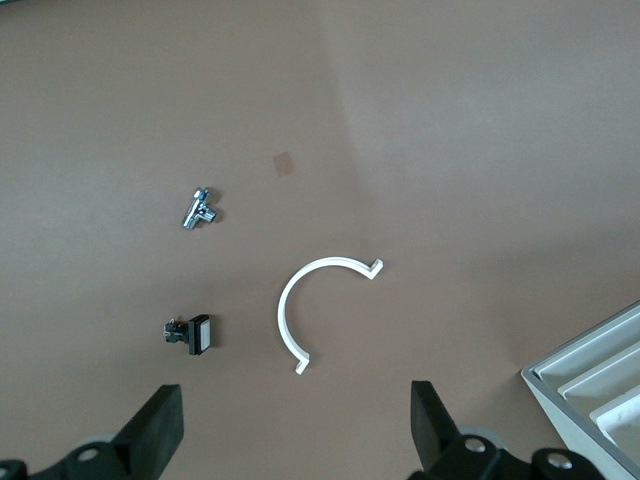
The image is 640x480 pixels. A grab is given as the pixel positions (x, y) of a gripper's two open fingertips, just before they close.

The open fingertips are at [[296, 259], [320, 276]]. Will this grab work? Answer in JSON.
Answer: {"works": true}

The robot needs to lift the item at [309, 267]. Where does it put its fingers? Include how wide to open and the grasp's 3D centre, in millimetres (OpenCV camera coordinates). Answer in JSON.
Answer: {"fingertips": [[284, 275], [301, 287]], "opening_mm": 30, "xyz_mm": [-43, 52, 547]}

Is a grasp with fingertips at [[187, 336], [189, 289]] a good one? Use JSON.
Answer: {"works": false, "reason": "finger_hits_object"}

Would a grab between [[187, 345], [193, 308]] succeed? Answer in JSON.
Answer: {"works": true}

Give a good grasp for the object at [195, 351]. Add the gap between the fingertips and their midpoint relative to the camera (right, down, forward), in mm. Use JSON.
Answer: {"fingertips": [[161, 320], [217, 344]], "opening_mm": 87, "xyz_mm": [-190, 125, 551]}

